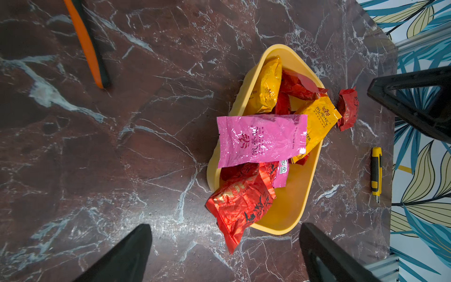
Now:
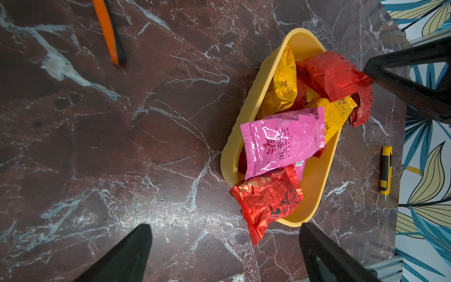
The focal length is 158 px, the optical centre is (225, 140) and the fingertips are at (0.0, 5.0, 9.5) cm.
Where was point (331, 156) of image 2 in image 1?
[314, 163]
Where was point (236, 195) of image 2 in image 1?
[211, 208]
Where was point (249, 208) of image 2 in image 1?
[225, 218]
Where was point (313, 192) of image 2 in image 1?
[299, 197]
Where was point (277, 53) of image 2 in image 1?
[257, 66]
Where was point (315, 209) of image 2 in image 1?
[301, 214]
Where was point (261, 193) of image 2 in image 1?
[236, 202]
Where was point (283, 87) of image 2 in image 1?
[266, 93]
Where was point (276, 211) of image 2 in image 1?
[251, 217]
